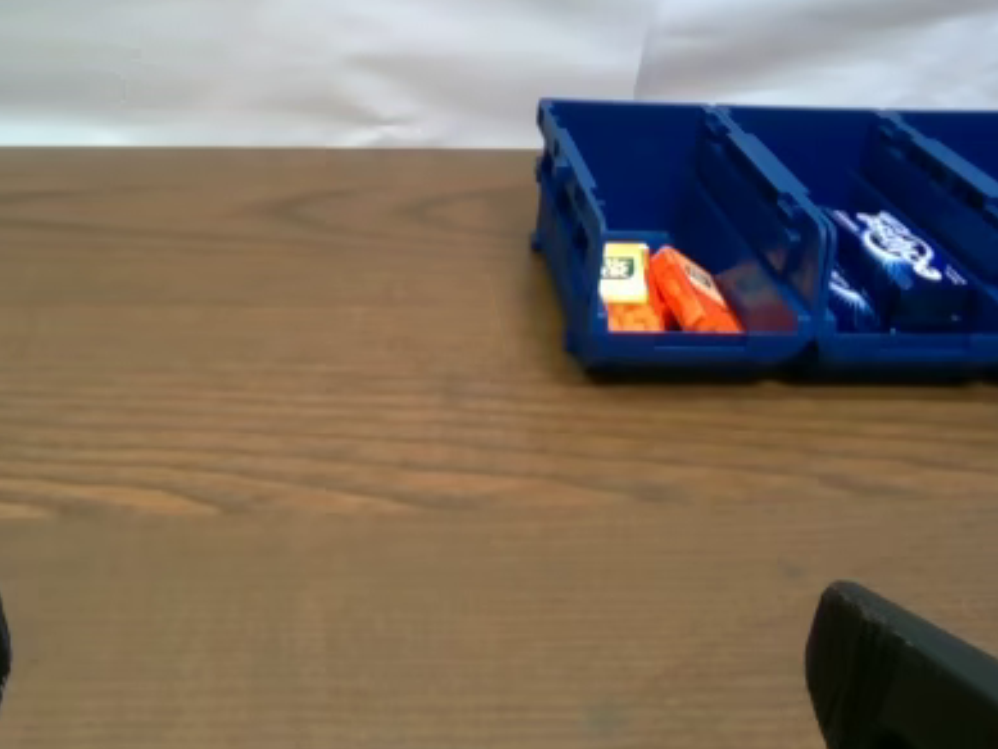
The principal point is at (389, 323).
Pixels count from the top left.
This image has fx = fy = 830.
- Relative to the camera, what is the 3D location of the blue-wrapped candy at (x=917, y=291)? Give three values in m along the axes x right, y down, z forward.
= (0.242, -0.015, 0.378)
